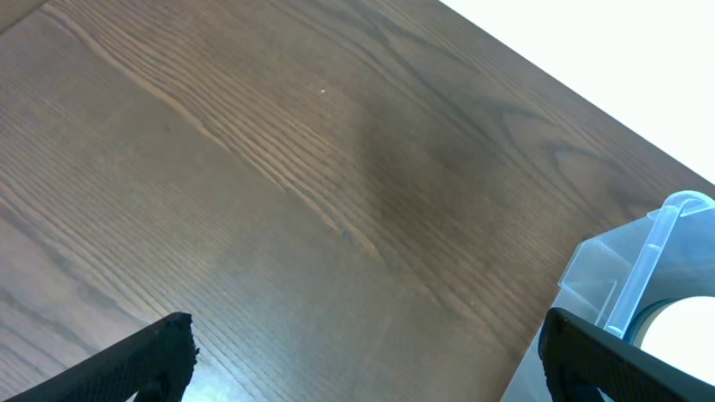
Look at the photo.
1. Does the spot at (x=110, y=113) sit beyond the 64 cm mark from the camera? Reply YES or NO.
NO.
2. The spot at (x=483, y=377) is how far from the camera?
37.8 cm.
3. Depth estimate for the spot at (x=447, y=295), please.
39.6 cm.
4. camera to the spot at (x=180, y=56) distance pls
43.7 cm.
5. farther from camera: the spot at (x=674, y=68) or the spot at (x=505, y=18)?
The spot at (x=505, y=18).
